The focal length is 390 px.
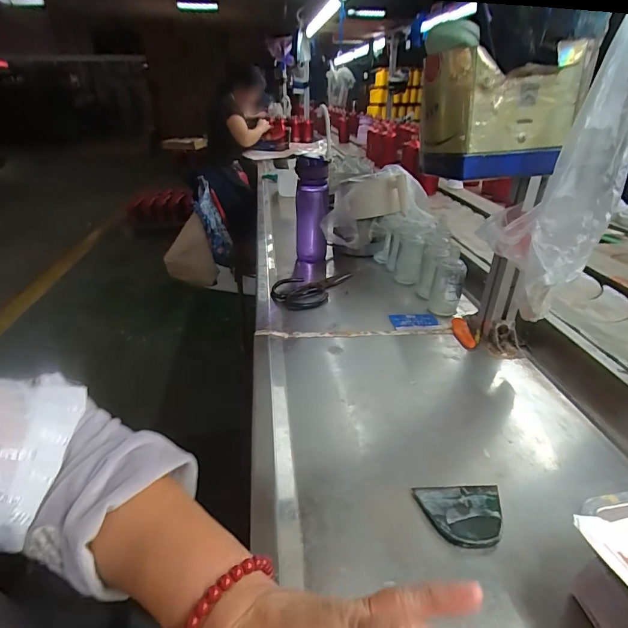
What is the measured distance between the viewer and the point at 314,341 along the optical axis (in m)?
0.632

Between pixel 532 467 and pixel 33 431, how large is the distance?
46.6cm

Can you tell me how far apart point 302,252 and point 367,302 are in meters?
0.249

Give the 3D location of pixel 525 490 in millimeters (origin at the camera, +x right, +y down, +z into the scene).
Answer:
(217, 182, 404)

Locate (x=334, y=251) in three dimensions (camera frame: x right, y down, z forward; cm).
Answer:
(4.8, -14.9, 94.1)

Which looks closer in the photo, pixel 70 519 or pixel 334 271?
pixel 70 519

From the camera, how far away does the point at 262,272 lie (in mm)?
845

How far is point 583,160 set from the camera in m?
0.420

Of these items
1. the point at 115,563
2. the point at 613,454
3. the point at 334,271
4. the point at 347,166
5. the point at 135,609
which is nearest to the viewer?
the point at 115,563

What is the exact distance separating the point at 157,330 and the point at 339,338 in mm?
1348

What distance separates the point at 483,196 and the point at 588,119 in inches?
49.74

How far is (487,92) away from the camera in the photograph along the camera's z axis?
0.437 metres

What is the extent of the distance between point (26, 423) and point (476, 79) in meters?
0.523

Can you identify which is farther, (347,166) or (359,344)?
(347,166)

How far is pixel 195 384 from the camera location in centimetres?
178.5

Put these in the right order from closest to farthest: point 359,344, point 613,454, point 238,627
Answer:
1. point 238,627
2. point 613,454
3. point 359,344

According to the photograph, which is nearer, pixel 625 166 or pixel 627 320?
pixel 625 166

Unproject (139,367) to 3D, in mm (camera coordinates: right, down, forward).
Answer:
(-776, 236, 1749)

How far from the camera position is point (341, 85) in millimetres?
1961

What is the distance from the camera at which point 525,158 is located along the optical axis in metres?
0.470

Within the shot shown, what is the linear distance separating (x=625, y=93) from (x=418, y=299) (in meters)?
0.430

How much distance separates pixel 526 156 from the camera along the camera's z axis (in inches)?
18.46

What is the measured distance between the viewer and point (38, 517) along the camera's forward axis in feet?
0.851
